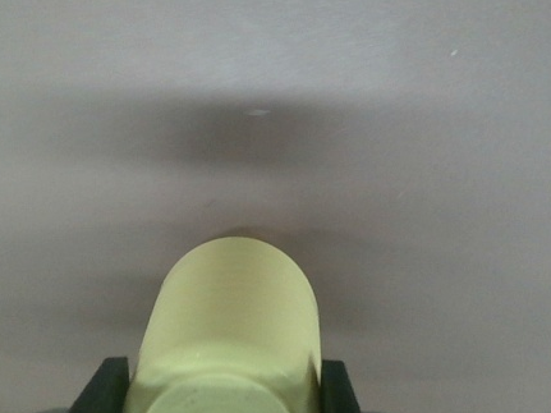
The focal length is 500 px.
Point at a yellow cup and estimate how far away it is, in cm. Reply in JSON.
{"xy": [221, 409], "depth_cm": 13.2}
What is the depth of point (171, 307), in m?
0.160
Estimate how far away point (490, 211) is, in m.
0.239
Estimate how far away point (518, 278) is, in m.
0.246
